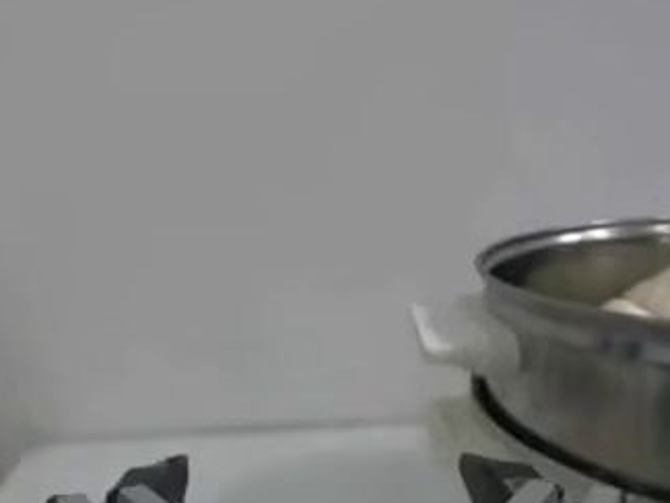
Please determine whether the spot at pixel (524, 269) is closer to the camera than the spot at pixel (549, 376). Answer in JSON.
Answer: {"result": false}
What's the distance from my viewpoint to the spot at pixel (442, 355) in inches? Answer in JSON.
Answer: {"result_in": 13.0}
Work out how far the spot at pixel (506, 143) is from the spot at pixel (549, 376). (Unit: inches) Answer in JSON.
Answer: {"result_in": 14.9}
